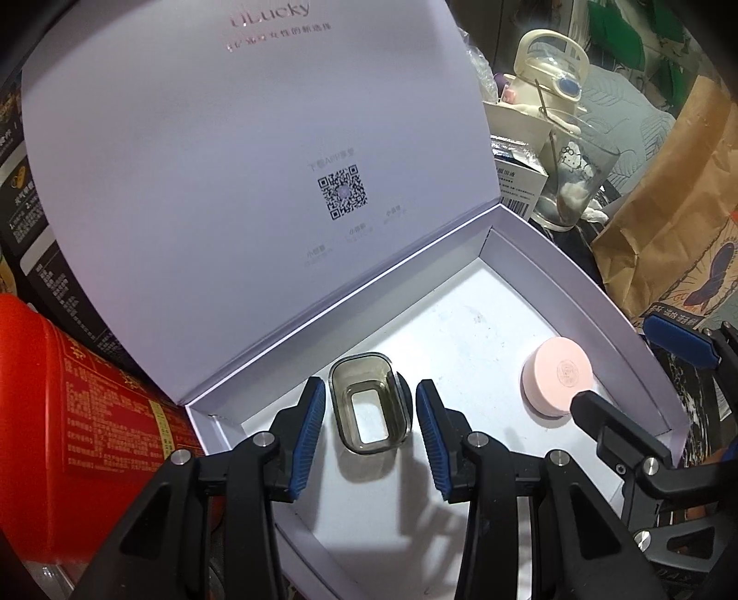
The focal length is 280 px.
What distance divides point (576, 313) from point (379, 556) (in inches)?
7.73

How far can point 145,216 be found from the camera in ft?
0.235

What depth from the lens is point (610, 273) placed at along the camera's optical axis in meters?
0.188

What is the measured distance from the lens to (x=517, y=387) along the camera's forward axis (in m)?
0.160

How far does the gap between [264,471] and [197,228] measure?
0.083m

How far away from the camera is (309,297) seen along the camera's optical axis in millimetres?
121

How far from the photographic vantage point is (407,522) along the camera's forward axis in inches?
4.89

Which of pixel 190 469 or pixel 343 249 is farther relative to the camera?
pixel 343 249

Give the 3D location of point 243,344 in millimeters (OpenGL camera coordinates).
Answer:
(-53, -14, -112)

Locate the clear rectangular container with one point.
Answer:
[369, 416]

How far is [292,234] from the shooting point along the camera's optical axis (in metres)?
0.106

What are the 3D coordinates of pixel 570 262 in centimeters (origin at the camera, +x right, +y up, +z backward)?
(12.8, 3.2, -14.4)

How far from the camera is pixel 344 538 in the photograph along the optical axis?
0.120m

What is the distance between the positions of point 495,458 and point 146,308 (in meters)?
0.127

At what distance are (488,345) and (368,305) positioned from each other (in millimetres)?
88

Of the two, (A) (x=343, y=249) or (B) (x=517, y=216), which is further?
(B) (x=517, y=216)

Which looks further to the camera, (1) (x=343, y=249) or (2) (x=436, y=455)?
(1) (x=343, y=249)

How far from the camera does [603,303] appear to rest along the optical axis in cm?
13.4

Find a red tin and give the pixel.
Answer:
(69, 416)
